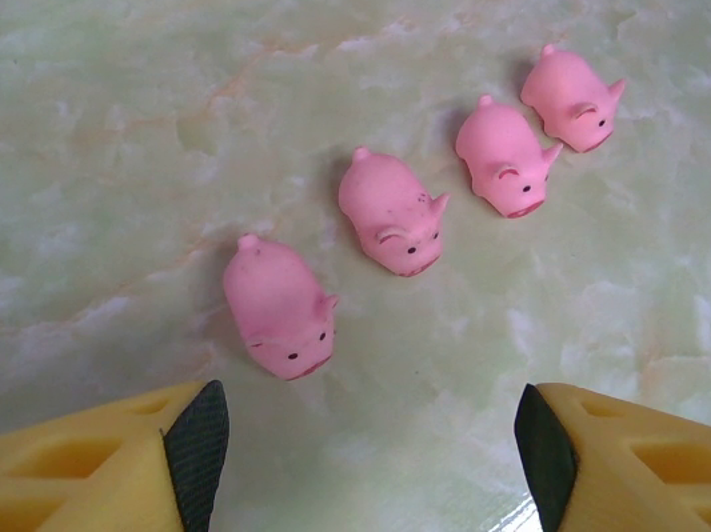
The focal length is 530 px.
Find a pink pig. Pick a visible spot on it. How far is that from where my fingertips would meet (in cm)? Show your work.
Where the fingertips would meet: pixel (374, 375), depth ≈ 9.5 cm
Pink pig: pixel (280, 306), depth ≈ 16.6 cm
Ahead = object depth - fingertip depth = 16.6 - 9.5 = 7.1 cm
Right of the fingertips ≈ -2.9 cm
Down from the fingertips ≈ 0.0 cm
Straight-line distance = sqrt(ahead^2 + right^2 + down^2) = sqrt(7.1^2 + (-2.9)^2 + 0.0^2) = 7.7 cm
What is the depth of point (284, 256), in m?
0.173
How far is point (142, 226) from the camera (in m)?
0.191
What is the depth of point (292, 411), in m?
0.179
